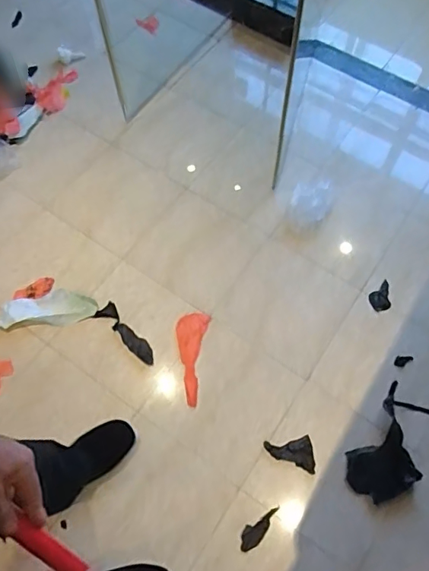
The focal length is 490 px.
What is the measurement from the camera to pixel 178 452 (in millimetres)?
1140

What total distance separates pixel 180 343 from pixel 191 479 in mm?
315

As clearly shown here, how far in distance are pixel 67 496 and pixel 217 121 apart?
1.021 m

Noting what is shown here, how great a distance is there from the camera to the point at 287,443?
113.3 cm

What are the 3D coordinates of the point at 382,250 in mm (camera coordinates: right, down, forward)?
(448, -95, 1285)

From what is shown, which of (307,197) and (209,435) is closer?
(209,435)

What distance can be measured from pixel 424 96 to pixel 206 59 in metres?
0.686

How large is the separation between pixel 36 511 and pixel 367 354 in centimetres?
90.2

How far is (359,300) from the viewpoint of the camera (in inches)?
49.24

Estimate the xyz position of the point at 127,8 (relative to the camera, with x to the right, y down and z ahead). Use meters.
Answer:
(-0.278, -0.887, 1.527)

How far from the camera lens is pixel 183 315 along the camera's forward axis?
4.167ft

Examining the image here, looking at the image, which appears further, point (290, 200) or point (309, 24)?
point (309, 24)

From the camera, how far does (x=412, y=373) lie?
1173 millimetres

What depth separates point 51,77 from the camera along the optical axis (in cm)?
153.1

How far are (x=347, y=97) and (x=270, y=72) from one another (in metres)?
0.279

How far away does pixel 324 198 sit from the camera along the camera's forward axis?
4.319ft

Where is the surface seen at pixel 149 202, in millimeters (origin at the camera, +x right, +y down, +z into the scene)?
(-188, -243, 1413)

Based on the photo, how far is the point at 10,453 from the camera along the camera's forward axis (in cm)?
44.0

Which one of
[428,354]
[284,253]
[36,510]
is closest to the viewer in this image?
[36,510]

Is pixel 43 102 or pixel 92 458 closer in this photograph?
pixel 92 458

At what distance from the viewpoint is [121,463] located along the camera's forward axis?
1130mm

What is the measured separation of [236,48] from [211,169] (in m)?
0.421

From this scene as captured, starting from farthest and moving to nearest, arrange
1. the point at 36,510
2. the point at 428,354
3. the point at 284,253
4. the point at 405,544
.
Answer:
the point at 284,253, the point at 428,354, the point at 405,544, the point at 36,510
